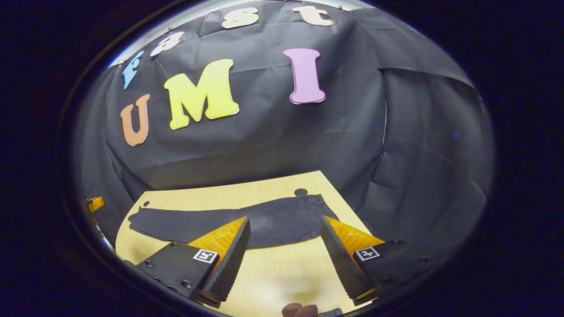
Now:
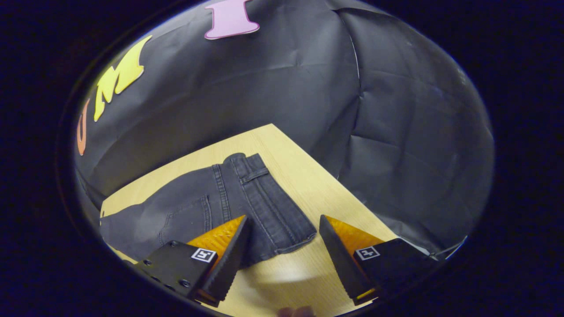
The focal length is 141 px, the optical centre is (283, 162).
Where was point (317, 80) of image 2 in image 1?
[354, 143]
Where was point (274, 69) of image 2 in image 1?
[328, 133]
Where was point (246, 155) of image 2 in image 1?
[308, 192]
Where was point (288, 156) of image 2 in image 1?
[331, 197]
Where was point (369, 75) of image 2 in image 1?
[390, 140]
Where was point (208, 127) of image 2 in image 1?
[279, 166]
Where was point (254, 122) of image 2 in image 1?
[307, 166]
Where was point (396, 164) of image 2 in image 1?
[397, 205]
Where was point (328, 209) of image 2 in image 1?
[345, 221]
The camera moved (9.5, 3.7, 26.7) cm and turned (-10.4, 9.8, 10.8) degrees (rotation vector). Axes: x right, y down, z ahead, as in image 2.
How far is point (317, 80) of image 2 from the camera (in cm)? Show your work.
In image 1: (354, 143)
Lens distortion: too large to triangulate
Estimated depth: about 39.8 cm
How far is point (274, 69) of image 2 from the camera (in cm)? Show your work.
In image 1: (328, 133)
Lens distortion: too large to triangulate
Estimated depth: about 34.7 cm
